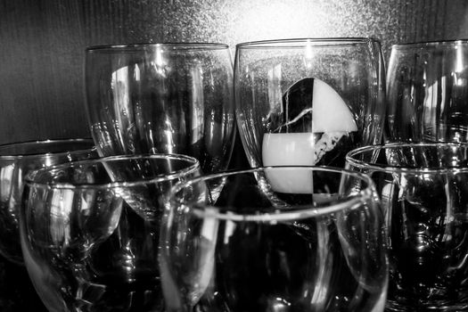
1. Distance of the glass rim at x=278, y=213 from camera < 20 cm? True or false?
false
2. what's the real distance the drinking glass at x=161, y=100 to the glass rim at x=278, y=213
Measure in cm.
16.8
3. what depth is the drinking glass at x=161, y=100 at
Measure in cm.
43.7
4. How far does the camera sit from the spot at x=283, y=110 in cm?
41.8
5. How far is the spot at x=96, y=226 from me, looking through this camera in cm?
34.9
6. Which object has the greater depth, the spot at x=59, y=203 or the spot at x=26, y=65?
spot at x=26, y=65
